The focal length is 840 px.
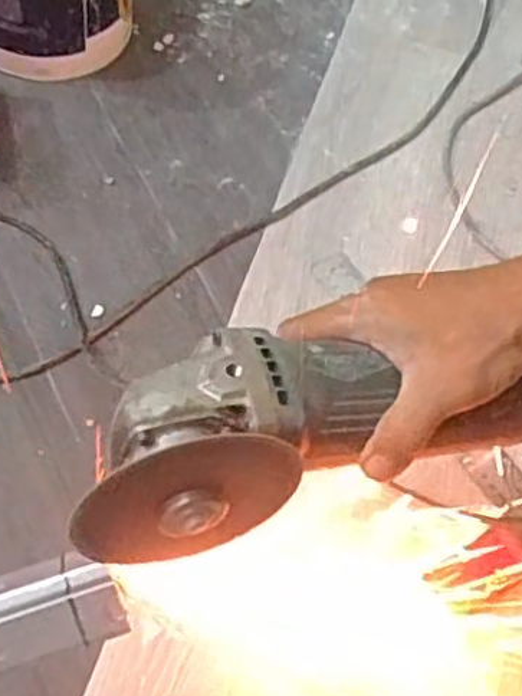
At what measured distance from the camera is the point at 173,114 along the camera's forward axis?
0.819 meters

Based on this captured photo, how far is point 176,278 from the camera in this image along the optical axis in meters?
0.729

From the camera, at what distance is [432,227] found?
776mm

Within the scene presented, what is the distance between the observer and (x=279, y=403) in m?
0.372

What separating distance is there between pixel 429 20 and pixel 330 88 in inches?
6.75

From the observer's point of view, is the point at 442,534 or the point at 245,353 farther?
the point at 442,534

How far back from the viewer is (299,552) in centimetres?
62.1

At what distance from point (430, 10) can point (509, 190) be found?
0.851 ft

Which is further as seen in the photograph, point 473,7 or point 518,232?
point 473,7

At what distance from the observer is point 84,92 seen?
811mm

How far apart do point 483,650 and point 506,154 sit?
48.1cm

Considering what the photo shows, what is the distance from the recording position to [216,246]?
0.753 metres

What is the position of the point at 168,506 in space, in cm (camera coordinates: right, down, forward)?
(-3.8, 6.4, 35.1)

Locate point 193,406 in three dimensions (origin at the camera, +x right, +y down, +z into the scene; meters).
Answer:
(-0.029, 0.024, 0.361)

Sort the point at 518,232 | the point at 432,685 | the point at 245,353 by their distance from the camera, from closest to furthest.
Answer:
the point at 245,353 < the point at 432,685 < the point at 518,232

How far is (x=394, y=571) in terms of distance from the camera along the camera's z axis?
24.56 inches

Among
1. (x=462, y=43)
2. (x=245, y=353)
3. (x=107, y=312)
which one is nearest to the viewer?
(x=245, y=353)

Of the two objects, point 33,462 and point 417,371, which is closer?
point 417,371

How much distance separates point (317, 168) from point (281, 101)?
9.3 centimetres

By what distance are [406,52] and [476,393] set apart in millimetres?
612

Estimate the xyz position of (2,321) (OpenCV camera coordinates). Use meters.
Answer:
(-0.219, -0.023, 0.703)

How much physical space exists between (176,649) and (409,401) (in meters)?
0.287

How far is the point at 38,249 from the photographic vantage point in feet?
2.389
